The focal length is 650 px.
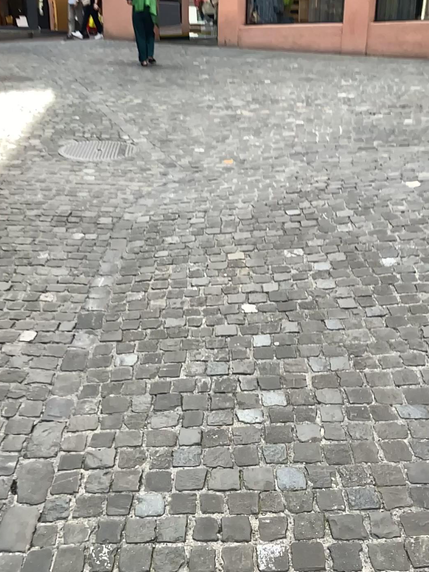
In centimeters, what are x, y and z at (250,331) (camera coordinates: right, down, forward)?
(16, 20, 290)

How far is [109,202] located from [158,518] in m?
2.92

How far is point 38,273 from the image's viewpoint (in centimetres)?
353

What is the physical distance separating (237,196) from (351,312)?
5.64ft

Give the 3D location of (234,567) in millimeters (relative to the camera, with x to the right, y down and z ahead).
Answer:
(55, 762, 1770)

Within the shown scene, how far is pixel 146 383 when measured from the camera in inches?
102

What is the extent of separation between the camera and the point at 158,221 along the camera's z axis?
4.18 metres

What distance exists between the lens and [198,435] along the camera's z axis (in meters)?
2.27

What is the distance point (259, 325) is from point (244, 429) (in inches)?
29.2

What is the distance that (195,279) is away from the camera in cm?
341

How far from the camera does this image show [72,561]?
5.93 ft

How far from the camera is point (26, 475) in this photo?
6.97ft

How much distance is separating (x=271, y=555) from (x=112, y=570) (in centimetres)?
44

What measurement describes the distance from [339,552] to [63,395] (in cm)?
122

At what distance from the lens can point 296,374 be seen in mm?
2572

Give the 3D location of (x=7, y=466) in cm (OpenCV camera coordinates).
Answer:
(-69, 60, 216)

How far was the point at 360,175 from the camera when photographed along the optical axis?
462 cm

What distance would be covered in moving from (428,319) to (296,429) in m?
0.97
